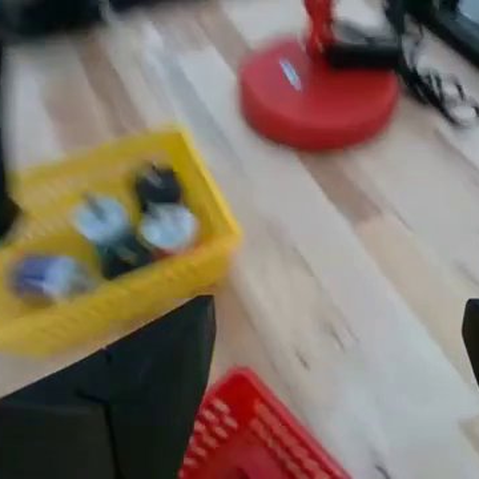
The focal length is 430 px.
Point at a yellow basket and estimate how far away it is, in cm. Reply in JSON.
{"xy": [27, 337], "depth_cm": 22.9}
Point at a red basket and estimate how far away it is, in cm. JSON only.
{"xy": [252, 443], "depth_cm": 21.1}
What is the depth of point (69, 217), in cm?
30.4
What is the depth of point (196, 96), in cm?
41.0
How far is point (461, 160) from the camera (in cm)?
37.3
